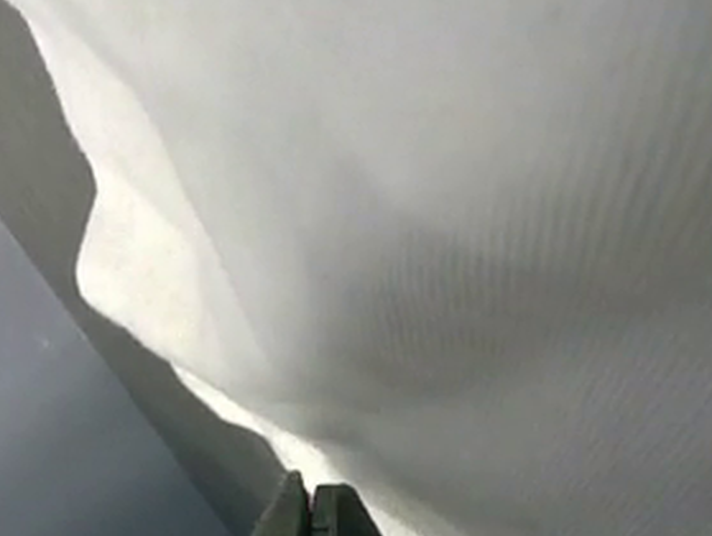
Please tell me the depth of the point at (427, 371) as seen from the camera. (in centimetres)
13.9

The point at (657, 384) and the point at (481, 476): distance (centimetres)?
4.8

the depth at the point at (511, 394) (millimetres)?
130

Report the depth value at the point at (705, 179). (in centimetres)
8.5

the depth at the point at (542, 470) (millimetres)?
141

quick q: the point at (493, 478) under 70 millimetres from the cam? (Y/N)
N

